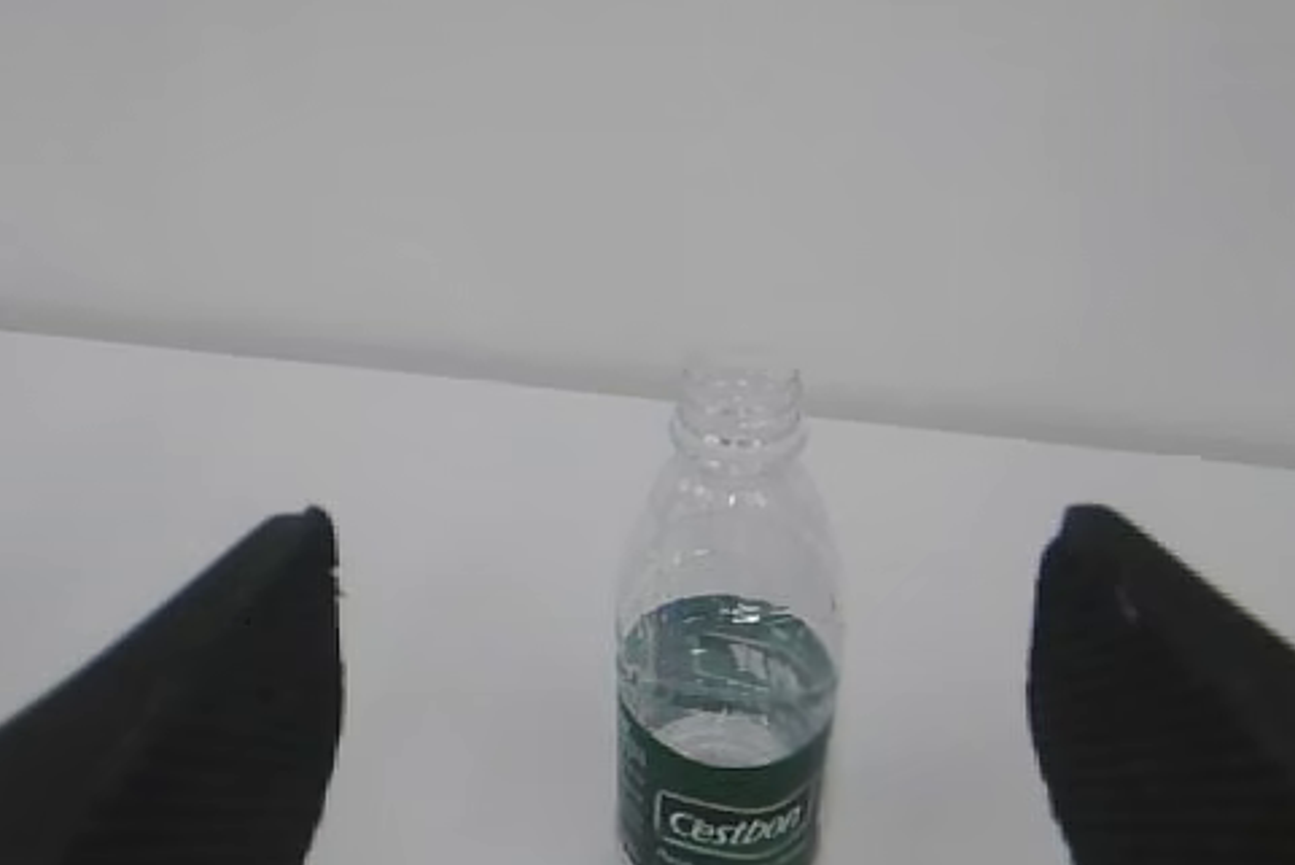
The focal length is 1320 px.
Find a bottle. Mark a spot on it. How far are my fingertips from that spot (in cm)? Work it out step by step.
Where the fingertips would meet: pixel (677, 554), depth ≈ 12.1 cm
Bottle: pixel (728, 755), depth ≈ 32.3 cm
Ahead = object depth − fingertip depth = 32.3 − 12.1 = 20.2 cm
Right of the fingertips ≈ 1.0 cm
Down from the fingertips ≈ 9.1 cm
Straight-line distance = √(ahead² + right² + down²) = √(20.2² + 1.0² + 9.1²) = 22.2 cm
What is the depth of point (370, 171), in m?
0.60
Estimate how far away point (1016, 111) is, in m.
0.54
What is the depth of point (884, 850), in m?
0.40
